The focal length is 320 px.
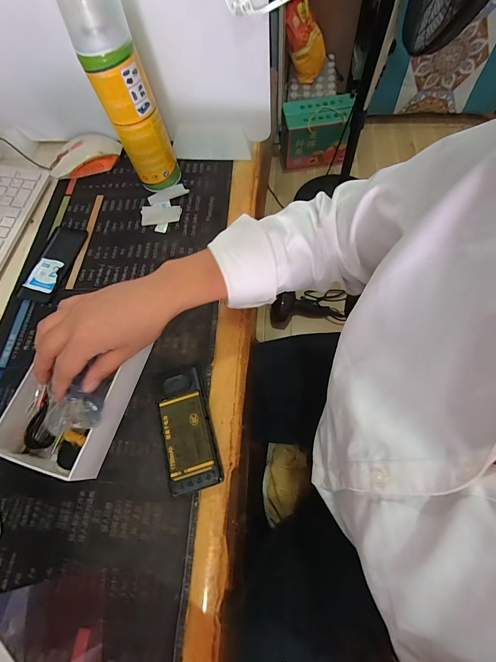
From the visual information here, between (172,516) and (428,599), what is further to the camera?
(172,516)

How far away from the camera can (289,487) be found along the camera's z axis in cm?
61.7

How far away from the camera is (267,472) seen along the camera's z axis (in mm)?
639

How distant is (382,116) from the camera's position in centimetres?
153.1

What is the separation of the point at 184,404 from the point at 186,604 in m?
0.170

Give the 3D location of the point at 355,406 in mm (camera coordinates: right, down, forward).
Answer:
(92, 61, 286)

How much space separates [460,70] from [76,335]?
1887 millimetres

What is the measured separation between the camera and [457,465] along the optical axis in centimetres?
21.4

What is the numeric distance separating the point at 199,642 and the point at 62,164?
629 millimetres

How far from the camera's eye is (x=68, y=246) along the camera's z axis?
465 millimetres

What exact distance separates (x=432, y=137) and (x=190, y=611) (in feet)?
6.513

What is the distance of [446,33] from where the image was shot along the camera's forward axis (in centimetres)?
61.0

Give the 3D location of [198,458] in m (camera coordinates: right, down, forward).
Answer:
(-0.049, 0.124, 0.343)

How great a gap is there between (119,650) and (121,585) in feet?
0.143

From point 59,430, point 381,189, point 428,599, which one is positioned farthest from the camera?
point 59,430

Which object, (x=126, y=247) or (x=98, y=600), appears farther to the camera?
(x=126, y=247)

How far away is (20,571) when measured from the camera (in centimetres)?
33.8

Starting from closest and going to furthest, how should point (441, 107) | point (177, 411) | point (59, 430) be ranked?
point (59, 430), point (177, 411), point (441, 107)

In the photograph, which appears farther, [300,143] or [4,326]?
[300,143]

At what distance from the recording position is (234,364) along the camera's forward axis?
39.6 centimetres

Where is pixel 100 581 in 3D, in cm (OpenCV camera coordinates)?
(-13.7, 22.8, 33.0)

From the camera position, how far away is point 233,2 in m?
0.332

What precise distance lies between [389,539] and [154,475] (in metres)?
0.224
